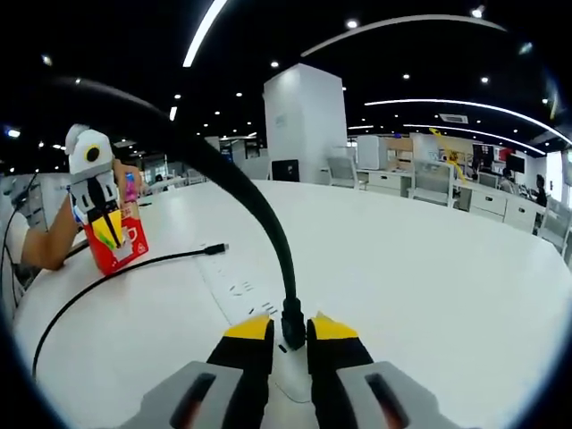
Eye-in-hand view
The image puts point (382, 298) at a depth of 15.9 centimetres.
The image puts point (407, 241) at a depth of 26.6 centimetres.
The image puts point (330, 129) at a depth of 269.9 centimetres.
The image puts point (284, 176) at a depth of 272.0 centimetres.
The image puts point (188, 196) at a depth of 95.2 centimetres.
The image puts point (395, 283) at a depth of 17.6 centimetres.
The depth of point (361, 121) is 483.8 centimetres.
